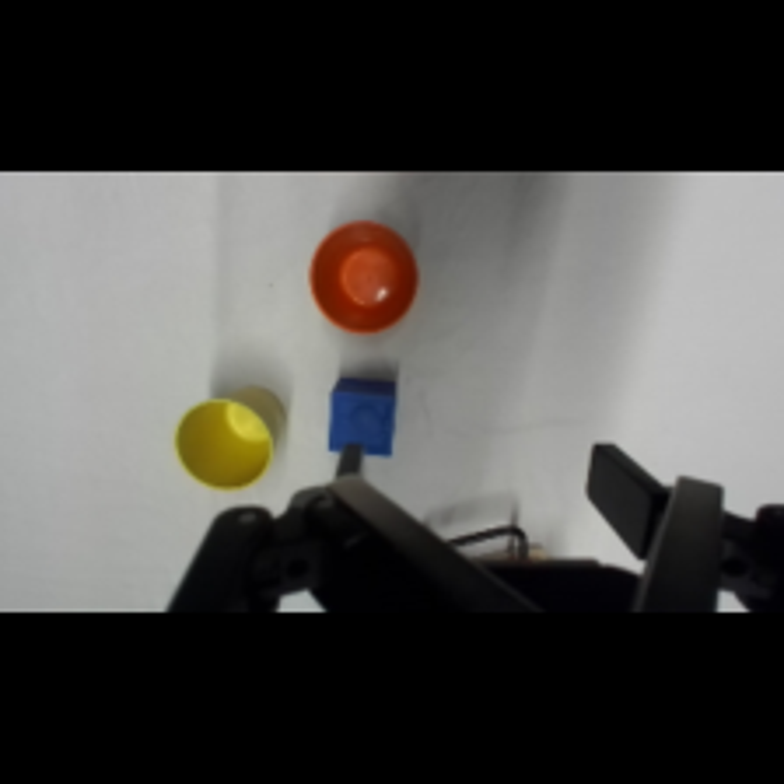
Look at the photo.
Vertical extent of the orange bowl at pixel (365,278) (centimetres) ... 5.9
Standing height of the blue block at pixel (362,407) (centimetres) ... 4.9
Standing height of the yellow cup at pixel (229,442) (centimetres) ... 8.1
